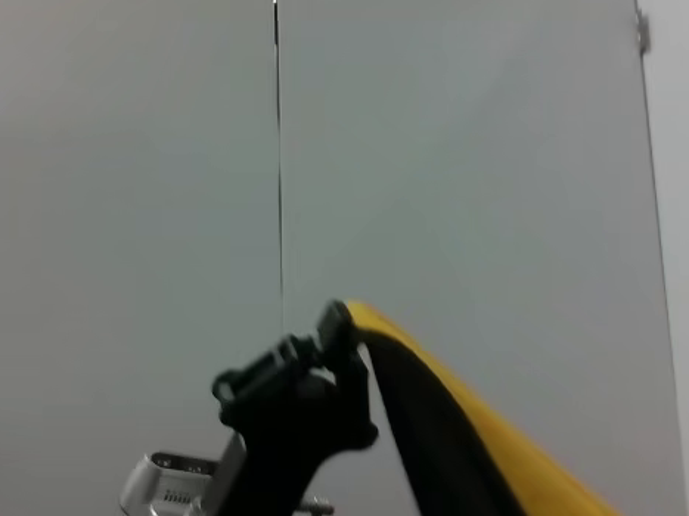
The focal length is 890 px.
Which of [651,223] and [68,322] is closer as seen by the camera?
[68,322]

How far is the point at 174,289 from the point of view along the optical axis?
0.80 metres

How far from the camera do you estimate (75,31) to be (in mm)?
832

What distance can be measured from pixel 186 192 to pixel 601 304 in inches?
16.70

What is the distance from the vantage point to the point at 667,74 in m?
0.95

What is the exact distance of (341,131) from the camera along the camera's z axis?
0.87m

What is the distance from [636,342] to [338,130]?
36.5 centimetres

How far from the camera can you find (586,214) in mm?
920

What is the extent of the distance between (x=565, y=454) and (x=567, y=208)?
24.7 cm

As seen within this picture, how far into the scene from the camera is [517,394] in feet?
2.81

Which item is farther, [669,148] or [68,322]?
[669,148]

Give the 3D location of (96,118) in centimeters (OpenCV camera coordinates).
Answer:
(-22.5, -12.7, 81.7)

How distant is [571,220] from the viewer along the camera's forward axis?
914mm

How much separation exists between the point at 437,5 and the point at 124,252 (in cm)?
41.2

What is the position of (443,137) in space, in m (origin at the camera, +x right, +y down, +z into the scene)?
(0.099, -0.120, 0.900)

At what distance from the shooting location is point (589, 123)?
0.94 meters

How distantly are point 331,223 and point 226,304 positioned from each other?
0.420ft

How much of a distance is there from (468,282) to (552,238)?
0.10 meters

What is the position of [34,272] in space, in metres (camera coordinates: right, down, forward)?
(-0.268, 0.012, 0.774)

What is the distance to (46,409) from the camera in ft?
2.46

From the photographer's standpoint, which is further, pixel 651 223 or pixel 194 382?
pixel 651 223
